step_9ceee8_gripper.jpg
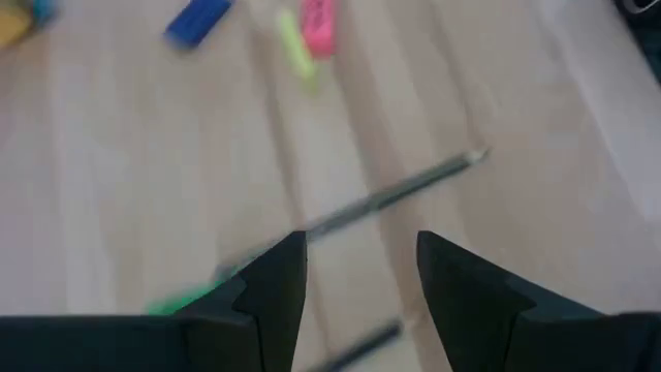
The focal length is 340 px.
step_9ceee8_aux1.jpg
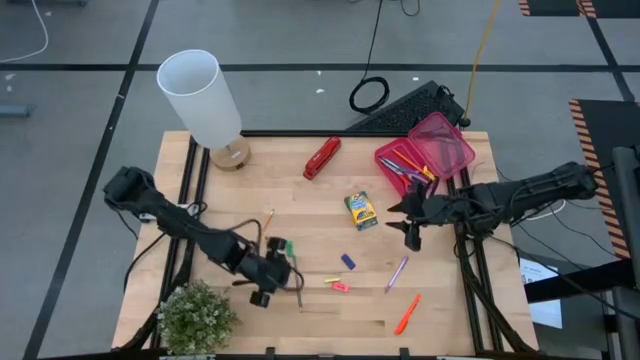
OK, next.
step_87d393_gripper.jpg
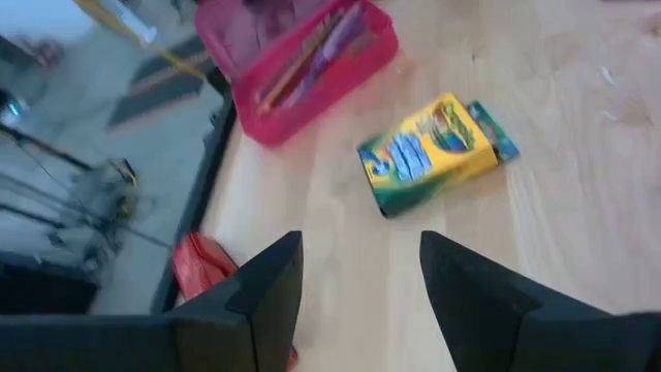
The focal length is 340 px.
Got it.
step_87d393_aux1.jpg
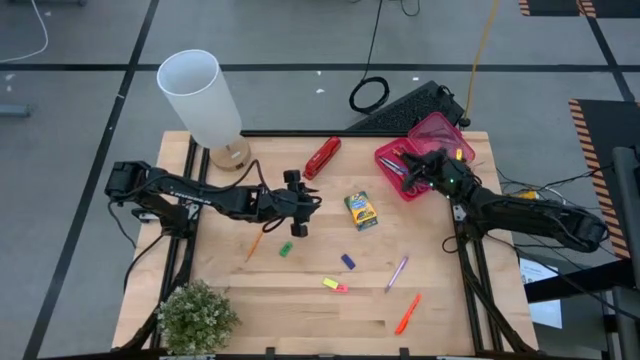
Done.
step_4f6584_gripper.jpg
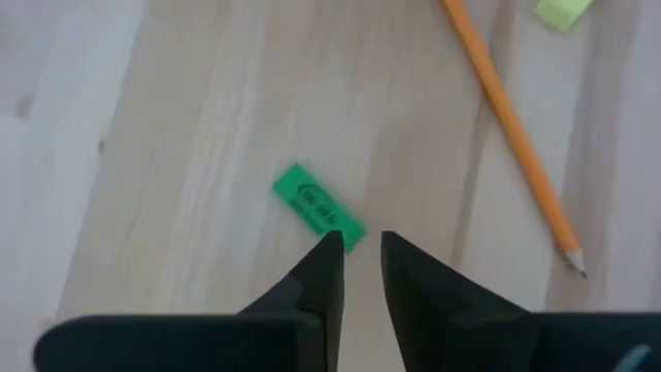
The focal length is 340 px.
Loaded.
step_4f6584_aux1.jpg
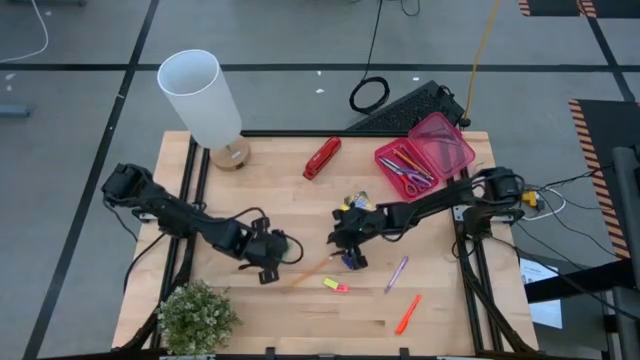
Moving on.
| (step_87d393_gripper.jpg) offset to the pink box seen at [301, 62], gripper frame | left: 55 millimetres, up: 62 millimetres, forward: 384 millimetres |
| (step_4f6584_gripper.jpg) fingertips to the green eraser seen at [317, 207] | 53 millimetres |
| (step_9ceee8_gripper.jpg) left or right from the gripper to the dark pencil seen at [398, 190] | right |
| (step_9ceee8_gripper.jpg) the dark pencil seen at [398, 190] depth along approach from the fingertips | 82 millimetres |
